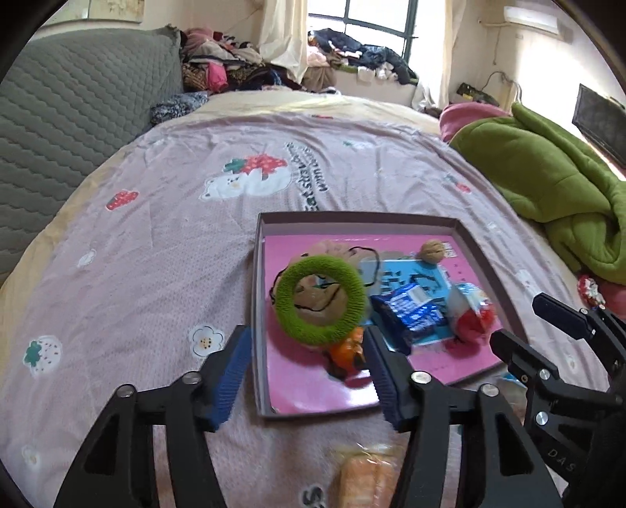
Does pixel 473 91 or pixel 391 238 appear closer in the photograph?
pixel 391 238

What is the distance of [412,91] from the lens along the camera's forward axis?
204.8cm

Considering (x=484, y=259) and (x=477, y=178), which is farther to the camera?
(x=477, y=178)

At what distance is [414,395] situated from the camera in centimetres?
6.9

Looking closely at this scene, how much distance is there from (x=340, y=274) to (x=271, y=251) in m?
0.119

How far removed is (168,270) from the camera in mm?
245

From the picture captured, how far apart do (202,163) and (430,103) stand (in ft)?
9.174

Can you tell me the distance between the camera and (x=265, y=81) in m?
1.321

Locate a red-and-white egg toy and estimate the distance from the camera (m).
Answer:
(472, 313), 0.193 m

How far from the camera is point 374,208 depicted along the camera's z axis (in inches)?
14.43

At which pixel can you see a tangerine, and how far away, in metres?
(346, 350), 0.183 metres

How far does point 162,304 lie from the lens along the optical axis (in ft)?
0.709

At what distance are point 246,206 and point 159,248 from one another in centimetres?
13.7

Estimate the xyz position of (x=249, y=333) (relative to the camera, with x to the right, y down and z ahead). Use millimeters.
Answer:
(-30, 33, 117)

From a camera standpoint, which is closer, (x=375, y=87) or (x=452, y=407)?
(x=452, y=407)

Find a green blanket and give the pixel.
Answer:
(548, 188)

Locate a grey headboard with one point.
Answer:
(78,110)

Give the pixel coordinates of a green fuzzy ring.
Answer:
(319, 299)

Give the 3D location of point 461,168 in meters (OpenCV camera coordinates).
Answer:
(0.405, -0.266, 0.513)

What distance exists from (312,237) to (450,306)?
18.4 centimetres

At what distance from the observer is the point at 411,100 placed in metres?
2.143

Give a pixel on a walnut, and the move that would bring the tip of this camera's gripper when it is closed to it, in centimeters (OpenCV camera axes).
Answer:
[432,251], offset (15.7, -5.6, 14.7)

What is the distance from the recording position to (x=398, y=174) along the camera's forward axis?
1.475ft
